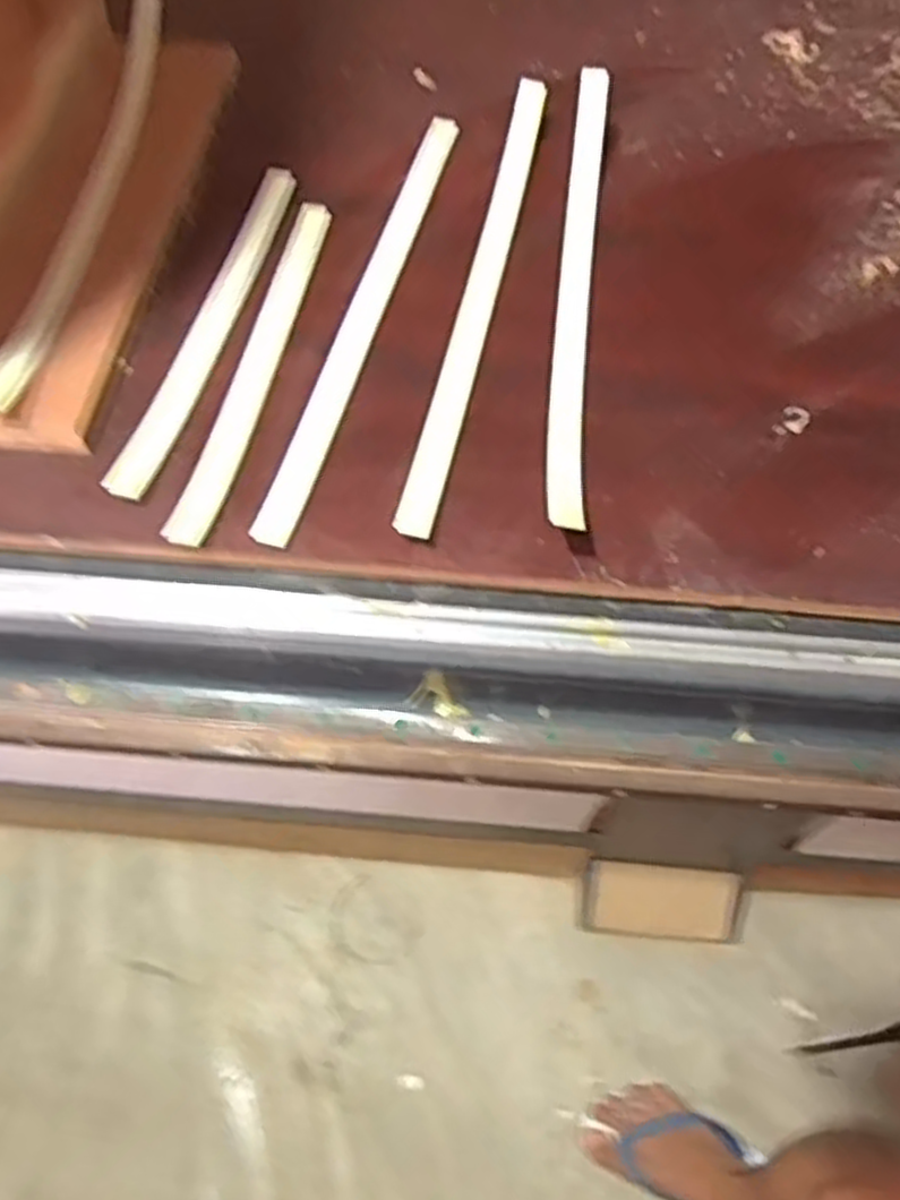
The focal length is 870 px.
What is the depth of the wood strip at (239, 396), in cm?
71.4
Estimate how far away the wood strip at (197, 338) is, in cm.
73.0
